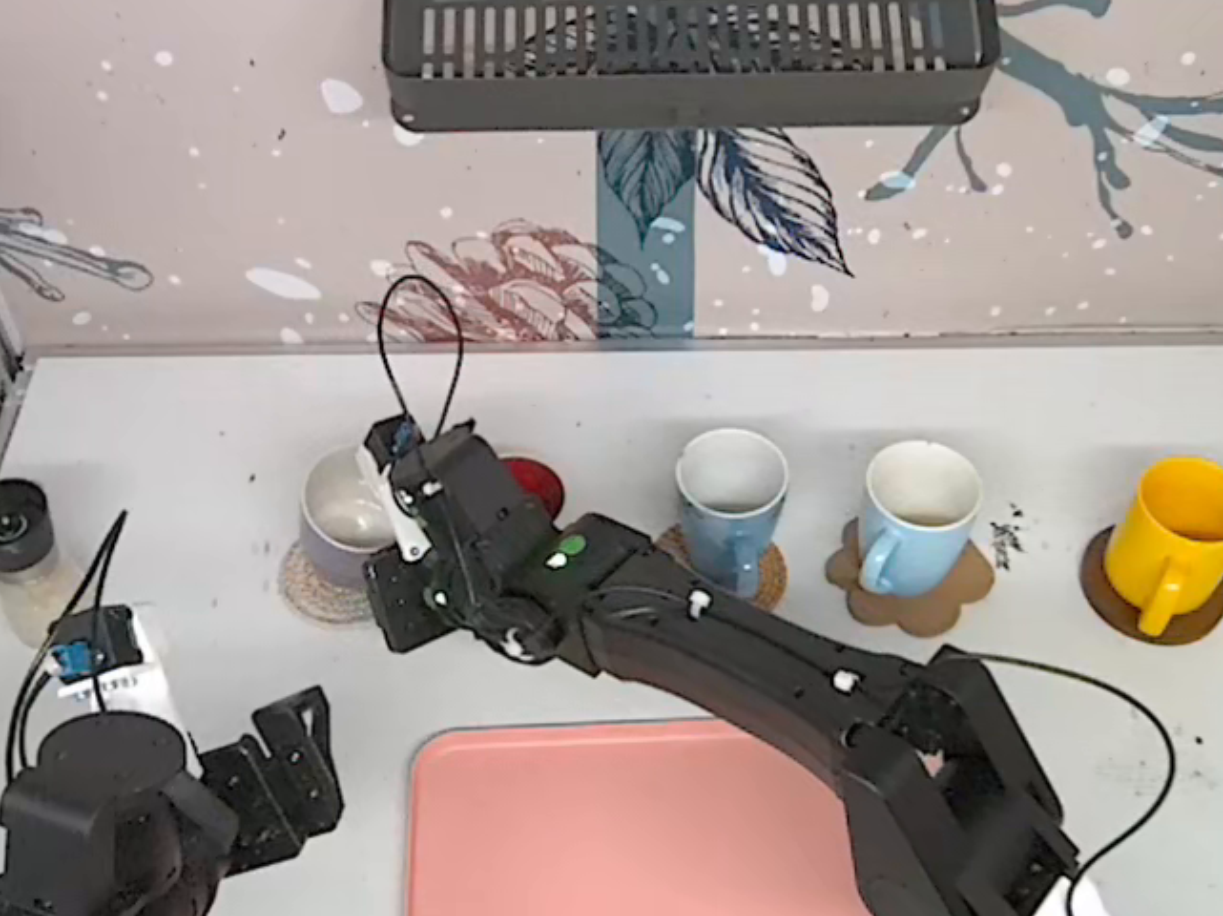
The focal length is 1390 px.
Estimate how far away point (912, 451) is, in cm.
101.5
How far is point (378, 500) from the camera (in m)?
0.80
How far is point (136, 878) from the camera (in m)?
0.55
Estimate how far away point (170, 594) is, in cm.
107.7
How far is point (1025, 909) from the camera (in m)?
0.66
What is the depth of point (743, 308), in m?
1.25
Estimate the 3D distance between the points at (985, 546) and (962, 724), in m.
0.47
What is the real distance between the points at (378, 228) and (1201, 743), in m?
0.76
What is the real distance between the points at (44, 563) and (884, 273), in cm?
73.0
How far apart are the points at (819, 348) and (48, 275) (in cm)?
68.9
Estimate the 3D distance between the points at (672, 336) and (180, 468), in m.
0.45
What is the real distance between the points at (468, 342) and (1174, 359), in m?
0.63
